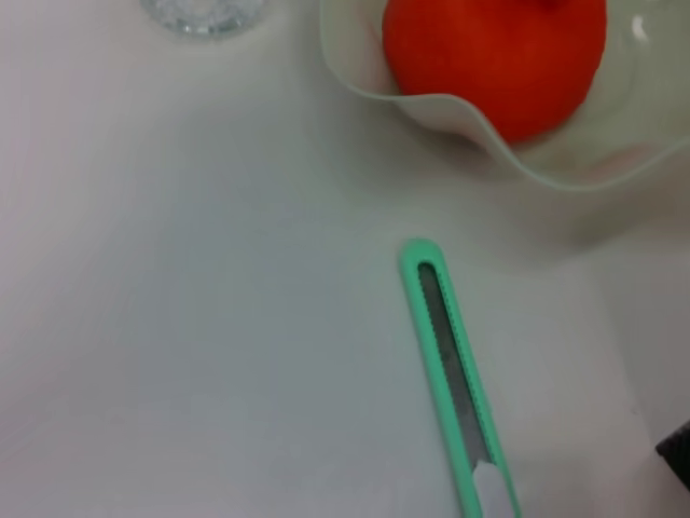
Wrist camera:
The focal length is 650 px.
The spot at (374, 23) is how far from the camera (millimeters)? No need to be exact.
Maybe 256mm.
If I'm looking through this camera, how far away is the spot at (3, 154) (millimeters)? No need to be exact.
248mm.
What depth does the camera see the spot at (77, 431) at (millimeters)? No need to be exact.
I'd estimate 200mm.
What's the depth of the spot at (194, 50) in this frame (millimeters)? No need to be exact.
280mm from the camera.
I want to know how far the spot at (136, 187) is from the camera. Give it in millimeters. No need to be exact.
Maybe 244mm.
